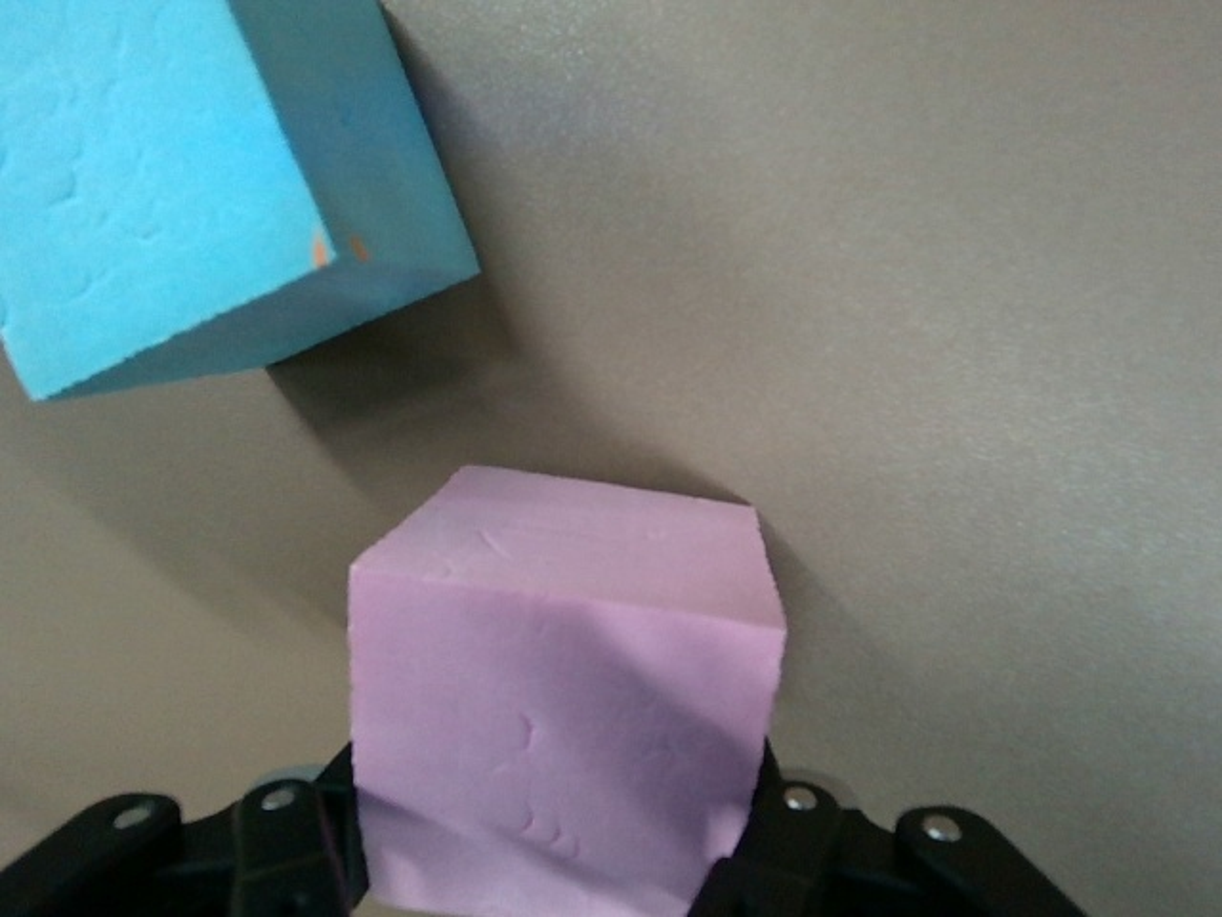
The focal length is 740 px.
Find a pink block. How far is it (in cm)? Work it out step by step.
Position in the image: (569, 640)
Opposite edges: (354, 691), (774, 691)
Size in pixels = 774 − 354 = 420 px
True size ≈ 6.3 cm
Distance from the camera = focal length × true size / size in pixels = 740 × 6.3 / 420 = 11.1 cm
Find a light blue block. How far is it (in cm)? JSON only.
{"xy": [226, 195], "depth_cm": 10.0}
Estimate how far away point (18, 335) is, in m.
0.110
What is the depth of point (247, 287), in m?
0.102
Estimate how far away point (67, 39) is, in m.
0.098
